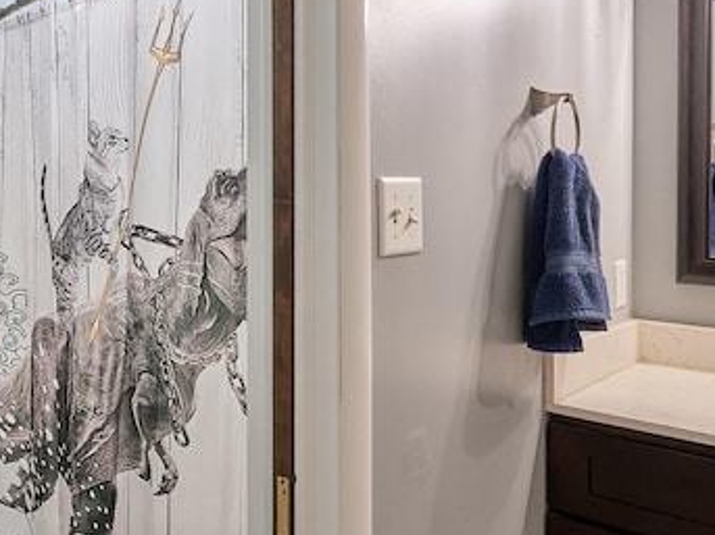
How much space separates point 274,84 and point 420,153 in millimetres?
246

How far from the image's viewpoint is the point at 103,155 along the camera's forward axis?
201 cm

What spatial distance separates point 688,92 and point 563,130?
47 centimetres

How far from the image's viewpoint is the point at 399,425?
118 cm

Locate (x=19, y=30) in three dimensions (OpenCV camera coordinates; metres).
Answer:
(-0.99, -0.70, 2.28)

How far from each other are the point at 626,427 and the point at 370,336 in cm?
66

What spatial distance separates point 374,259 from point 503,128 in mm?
428

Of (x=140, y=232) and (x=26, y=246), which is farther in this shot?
(x=26, y=246)

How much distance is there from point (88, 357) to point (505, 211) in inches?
46.9

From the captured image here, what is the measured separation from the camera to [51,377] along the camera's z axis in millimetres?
2179

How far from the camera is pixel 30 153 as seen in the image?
7.40ft

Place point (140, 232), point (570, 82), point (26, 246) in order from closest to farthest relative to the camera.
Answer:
1. point (570, 82)
2. point (140, 232)
3. point (26, 246)

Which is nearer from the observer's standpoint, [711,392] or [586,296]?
[586,296]

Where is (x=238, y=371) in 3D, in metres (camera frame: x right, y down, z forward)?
(-0.26, 0.23, 1.75)

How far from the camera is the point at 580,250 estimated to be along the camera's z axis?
54.5 inches

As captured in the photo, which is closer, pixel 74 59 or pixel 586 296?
pixel 586 296

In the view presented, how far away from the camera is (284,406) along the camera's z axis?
1.10 m

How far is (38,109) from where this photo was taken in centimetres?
222

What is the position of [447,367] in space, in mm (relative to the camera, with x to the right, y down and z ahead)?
(141, 157, 1278)

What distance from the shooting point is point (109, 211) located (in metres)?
2.01

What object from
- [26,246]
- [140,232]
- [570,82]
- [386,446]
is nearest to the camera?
[386,446]

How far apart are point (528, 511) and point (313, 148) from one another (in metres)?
0.88

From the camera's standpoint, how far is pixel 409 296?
118 cm
